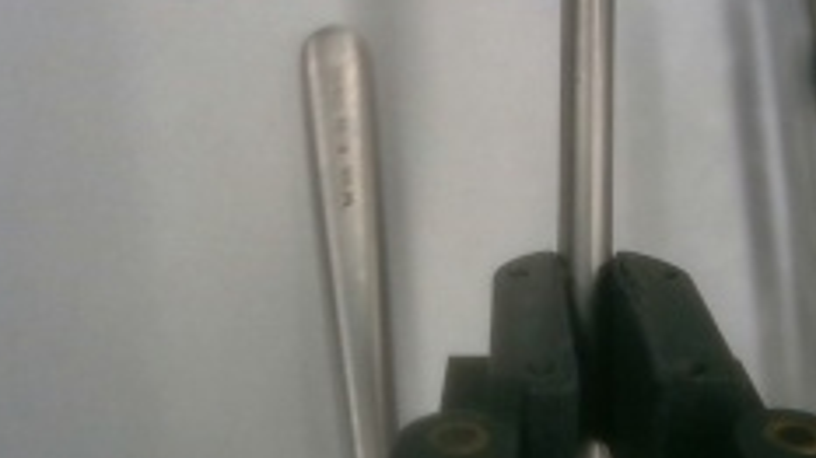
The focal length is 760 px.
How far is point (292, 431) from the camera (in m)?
0.159
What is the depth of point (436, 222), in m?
0.168
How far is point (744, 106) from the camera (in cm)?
19.0
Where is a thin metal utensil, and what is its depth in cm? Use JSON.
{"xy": [334, 57], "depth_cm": 16.2}
